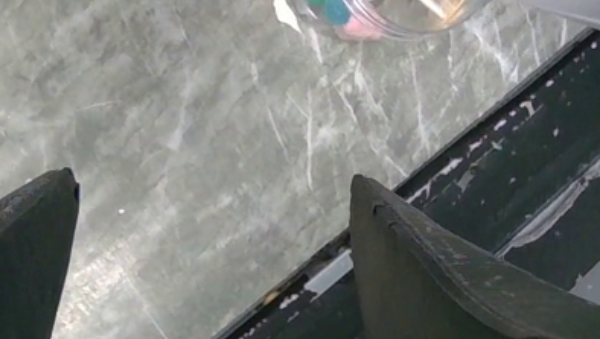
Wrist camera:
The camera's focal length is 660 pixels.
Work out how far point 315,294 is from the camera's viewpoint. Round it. It's roughly 35 cm from the lens.
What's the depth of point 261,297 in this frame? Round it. Point 261,297 sits about 34 cm away.
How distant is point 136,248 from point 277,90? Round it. 10 cm
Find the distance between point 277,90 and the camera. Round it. Point 277,90 sits about 33 cm away.
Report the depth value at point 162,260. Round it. Somewhere near 32 cm.
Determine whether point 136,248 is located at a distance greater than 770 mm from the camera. no
